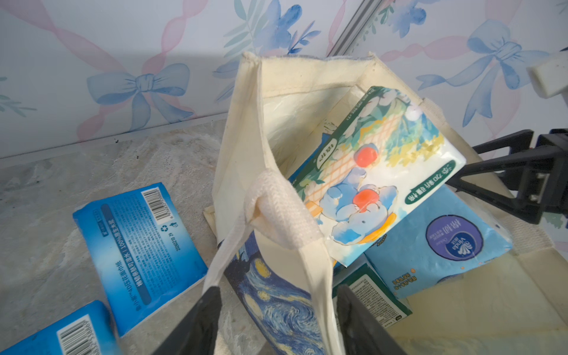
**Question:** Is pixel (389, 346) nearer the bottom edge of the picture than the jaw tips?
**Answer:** Yes

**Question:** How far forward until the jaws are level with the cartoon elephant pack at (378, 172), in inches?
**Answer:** About 2.9 inches

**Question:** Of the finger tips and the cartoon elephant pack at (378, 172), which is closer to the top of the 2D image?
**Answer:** The cartoon elephant pack at (378, 172)

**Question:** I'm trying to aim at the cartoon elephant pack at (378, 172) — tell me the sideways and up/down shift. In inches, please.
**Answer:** Right by 2.9 inches, up by 1.0 inches

